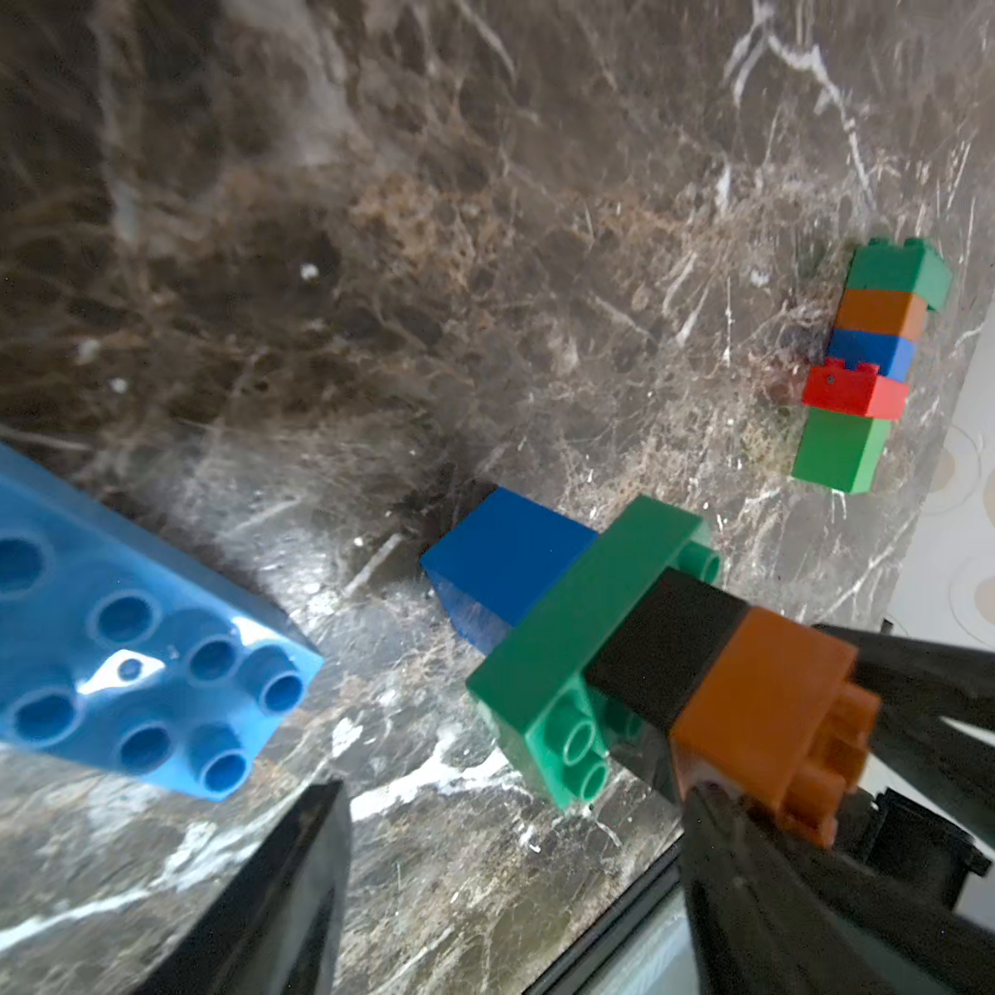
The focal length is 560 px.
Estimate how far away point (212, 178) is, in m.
0.096
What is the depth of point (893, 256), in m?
0.276
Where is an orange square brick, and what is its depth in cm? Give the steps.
Position in the image: (775, 723)
Edge pixels: (696, 690), (864, 760)
Size in pixels = √((864 - 696)² + (760 - 690)²) = 182 px
Actual size ≈ 3.1 cm
Distance from the camera = focal length × actual size / size in pixels = 560 × 3.1 / 182 = 9.5 cm
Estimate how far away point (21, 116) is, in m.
0.079
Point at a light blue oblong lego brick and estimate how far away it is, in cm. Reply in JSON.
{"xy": [23, 623], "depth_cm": 8.0}
